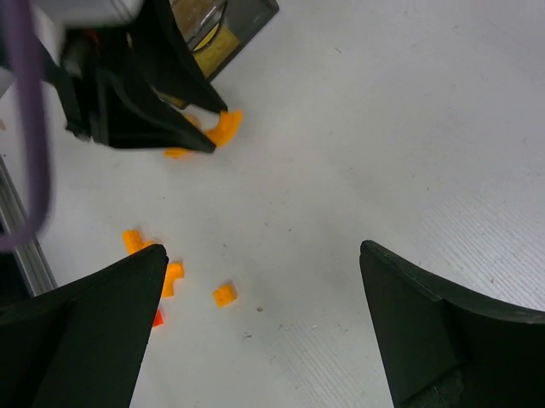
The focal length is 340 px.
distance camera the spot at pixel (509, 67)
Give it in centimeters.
25.7
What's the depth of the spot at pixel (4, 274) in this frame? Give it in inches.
17.5
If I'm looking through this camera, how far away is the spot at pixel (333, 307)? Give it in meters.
0.283
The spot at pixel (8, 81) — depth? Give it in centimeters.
53.5
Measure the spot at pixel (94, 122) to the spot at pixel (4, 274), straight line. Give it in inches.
14.3
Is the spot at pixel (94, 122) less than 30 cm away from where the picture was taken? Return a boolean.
True
